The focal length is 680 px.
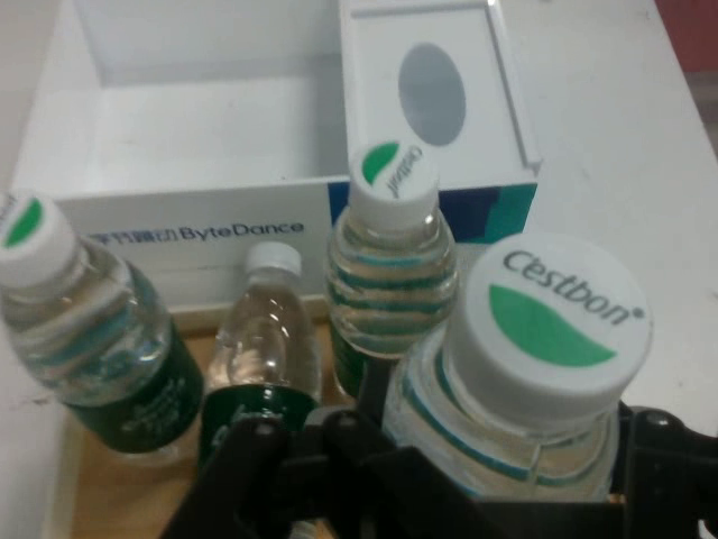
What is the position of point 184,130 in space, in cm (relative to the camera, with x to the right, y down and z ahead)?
(-13.0, -10.2, 50.5)

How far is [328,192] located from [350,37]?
136mm

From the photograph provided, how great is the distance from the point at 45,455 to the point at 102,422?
103mm

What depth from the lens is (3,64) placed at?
550 millimetres

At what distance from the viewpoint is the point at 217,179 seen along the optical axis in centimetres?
47.8

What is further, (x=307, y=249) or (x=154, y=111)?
(x=154, y=111)

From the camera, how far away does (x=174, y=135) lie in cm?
50.3

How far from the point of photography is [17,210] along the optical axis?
23.3cm

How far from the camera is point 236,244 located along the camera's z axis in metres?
0.403

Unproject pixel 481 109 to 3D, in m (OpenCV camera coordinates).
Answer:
(0.073, -0.096, 0.408)

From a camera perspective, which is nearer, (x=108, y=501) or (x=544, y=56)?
(x=108, y=501)

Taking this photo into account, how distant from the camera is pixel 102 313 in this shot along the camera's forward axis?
262mm

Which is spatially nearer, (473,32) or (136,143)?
(473,32)

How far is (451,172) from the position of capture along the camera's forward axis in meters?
0.383

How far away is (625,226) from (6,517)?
1.329 ft

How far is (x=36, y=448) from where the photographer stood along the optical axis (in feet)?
1.251

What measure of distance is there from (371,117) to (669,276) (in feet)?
0.691

